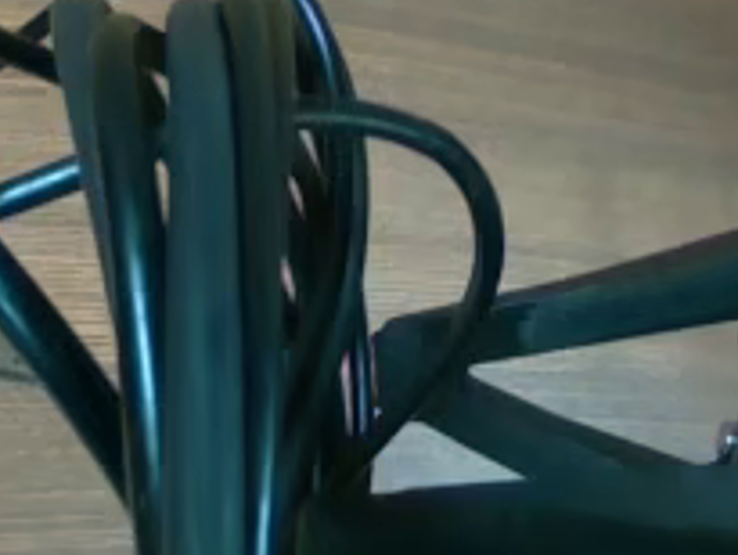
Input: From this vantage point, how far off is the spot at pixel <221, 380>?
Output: 3.2 inches
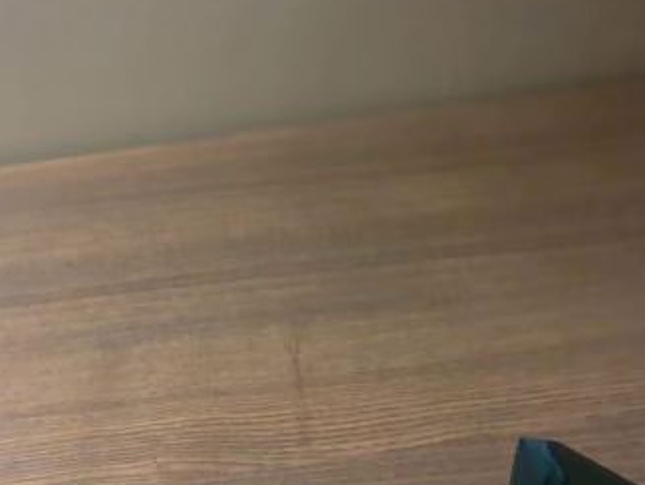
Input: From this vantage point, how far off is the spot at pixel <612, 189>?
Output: 19.7 inches
